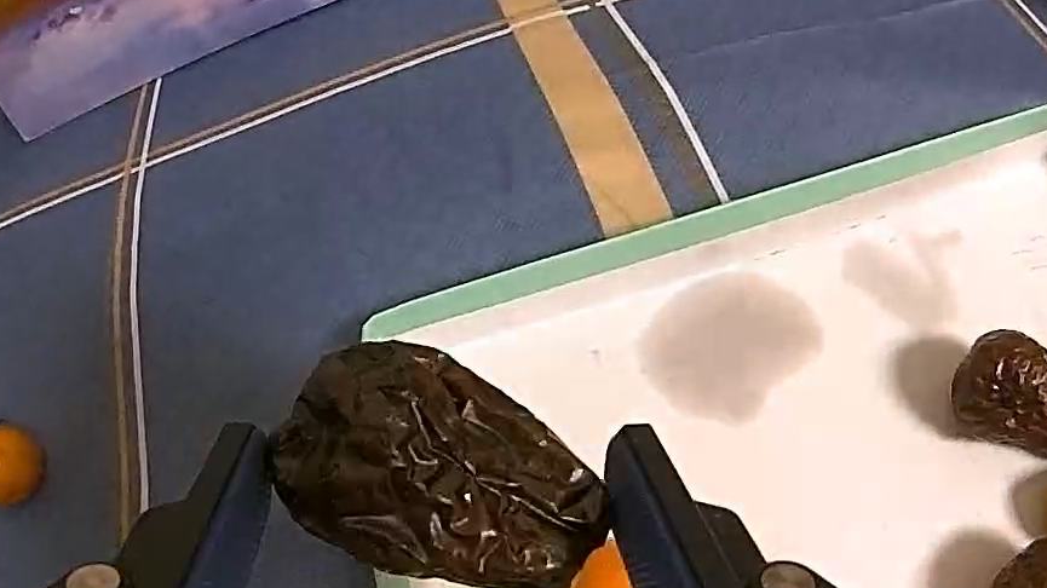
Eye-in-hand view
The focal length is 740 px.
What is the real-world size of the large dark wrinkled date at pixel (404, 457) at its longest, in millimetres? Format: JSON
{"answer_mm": 51}

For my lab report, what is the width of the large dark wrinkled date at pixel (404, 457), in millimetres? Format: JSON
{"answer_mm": 33}

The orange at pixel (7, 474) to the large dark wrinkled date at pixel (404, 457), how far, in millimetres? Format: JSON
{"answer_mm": 229}

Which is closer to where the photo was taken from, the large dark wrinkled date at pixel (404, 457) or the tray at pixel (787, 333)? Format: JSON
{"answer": "large dark wrinkled date"}

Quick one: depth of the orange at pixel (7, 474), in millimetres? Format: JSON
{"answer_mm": 252}

